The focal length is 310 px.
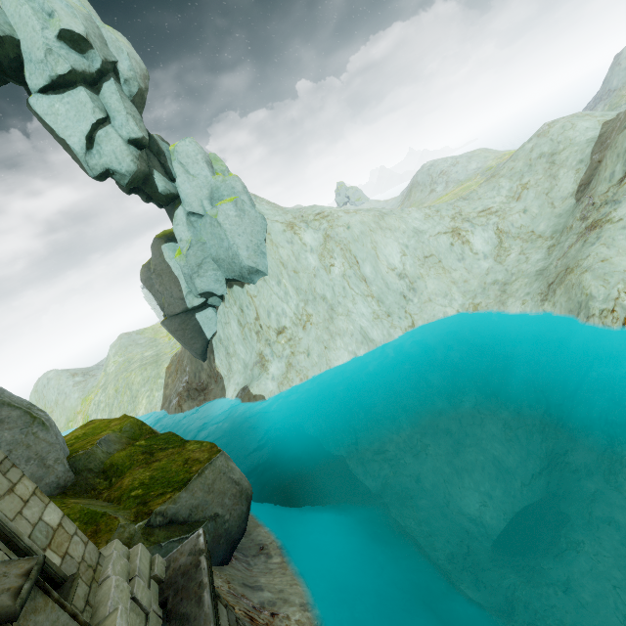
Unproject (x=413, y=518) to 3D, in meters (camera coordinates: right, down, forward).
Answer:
(4.98, 10.23, 15.55)

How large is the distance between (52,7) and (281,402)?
2609cm

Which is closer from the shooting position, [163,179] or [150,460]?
[150,460]

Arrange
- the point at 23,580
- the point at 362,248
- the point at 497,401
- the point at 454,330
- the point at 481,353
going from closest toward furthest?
1. the point at 23,580
2. the point at 497,401
3. the point at 481,353
4. the point at 454,330
5. the point at 362,248

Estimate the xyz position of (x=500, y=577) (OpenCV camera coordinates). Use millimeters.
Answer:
(7359, 10395, 12297)

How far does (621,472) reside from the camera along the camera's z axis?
12.7 meters

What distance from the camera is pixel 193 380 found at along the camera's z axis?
30.2 metres

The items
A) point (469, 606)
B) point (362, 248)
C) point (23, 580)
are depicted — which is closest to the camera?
point (23, 580)

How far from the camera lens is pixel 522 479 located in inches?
648

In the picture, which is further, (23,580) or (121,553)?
(121,553)

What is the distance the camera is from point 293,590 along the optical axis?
970 cm

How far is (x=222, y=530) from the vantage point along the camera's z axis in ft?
31.6

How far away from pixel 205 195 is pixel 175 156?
3.29m

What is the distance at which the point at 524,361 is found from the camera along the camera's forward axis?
16.9m

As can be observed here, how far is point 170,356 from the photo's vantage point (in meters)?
39.0

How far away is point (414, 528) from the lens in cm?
1494

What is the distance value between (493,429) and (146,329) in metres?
54.2

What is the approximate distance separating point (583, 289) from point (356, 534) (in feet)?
49.7

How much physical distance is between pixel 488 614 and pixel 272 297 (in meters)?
20.4

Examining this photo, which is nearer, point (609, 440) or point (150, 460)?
point (150, 460)

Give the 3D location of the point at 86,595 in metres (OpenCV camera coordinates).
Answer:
(-3.24, 4.04, 4.48)

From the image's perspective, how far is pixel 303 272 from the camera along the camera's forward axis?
2428 cm

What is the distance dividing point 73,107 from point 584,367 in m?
30.1
